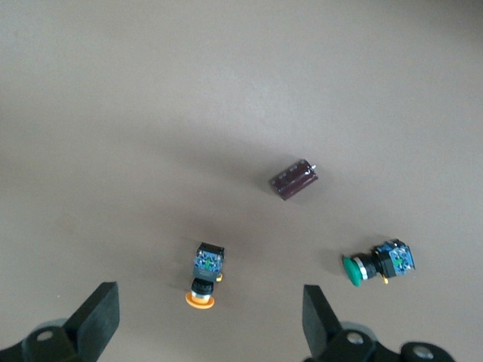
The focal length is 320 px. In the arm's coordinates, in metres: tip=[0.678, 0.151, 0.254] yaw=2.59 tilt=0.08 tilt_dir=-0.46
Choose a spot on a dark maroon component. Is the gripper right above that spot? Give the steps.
Dark maroon component: at (291, 181)
Going straight down, the gripper lands at: (238, 198)
Gap right in the image ≈ 0.066 m
Gap up in the image ≈ 0.025 m
Image right, in the arm's axes = (cos(yaw), sin(yaw)) = (cos(2.59), sin(2.59)) = (-0.852, 0.524)
Image up, in the arm's axes = (-sin(yaw), cos(yaw)) = (-0.524, -0.852)
Move = gap right × image right + gap up × image up = 0.066 × (-0.852, 0.524) + 0.025 × (-0.524, -0.852) = (-0.069, 0.013) m
New position = tip + move = (0.678, 0.151) + (-0.069, 0.013) = (0.609, 0.164) m
Distance to move = √((-0.069)² + 0.013²) = 0.070 m
Lined up (within 0.02 m)? 0.070 ≥ 0.02, so no
